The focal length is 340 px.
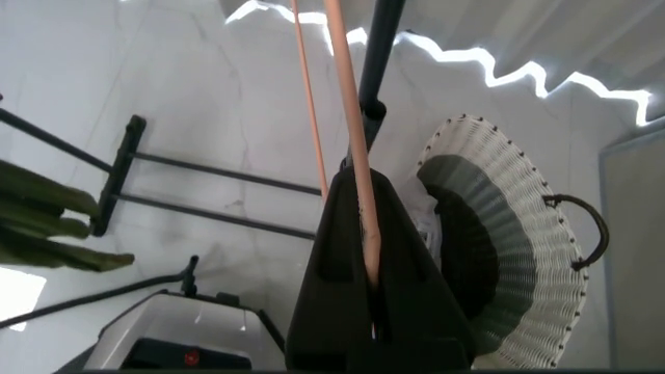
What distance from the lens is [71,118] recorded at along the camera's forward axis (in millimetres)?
1137

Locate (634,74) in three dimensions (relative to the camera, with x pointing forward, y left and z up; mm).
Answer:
(1087, -985, 368)

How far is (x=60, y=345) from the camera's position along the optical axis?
959mm

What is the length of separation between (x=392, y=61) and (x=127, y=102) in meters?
0.938

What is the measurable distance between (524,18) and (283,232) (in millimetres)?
976

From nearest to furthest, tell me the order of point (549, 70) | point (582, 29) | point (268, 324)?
point (268, 324)
point (582, 29)
point (549, 70)

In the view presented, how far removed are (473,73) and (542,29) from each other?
25.6 centimetres

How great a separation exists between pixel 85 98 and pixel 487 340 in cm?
142.3

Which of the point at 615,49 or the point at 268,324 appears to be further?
the point at 615,49

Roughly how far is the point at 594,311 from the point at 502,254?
0.452m

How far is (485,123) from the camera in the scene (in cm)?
69.4

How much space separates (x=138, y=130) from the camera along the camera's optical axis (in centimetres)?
111.4

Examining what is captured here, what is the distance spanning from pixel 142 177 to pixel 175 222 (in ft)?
0.622

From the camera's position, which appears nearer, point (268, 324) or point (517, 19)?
point (268, 324)

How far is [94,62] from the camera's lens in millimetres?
1190

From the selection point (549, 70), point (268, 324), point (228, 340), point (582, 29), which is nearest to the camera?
point (228, 340)

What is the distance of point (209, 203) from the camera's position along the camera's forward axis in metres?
1.081

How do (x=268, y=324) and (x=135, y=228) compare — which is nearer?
(x=268, y=324)

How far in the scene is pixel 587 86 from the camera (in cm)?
119.6

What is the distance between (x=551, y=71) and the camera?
1.154 m

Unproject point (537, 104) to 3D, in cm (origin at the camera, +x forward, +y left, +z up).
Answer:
(119.3, -73.6, 29.6)

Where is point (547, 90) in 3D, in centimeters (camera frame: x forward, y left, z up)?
(119.6, -77.2, 34.5)

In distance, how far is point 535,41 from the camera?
3.458 ft
